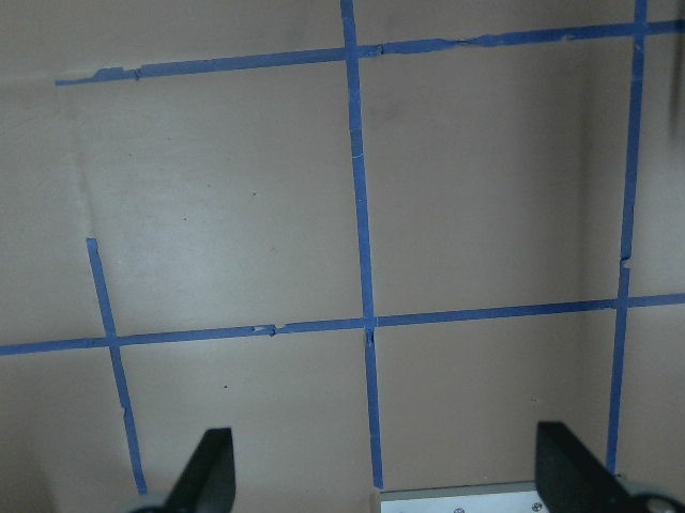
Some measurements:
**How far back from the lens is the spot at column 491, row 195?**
~0.439 m.

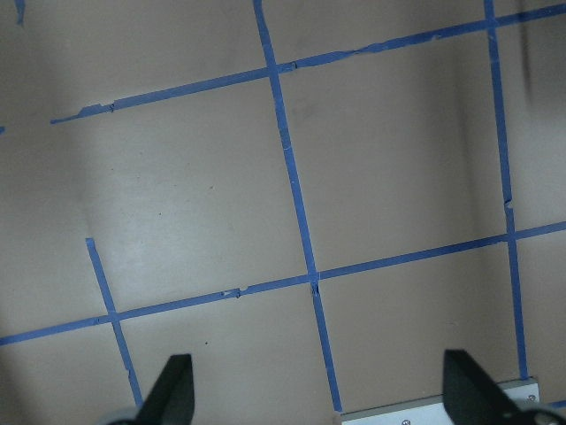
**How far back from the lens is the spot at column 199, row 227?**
~0.474 m.

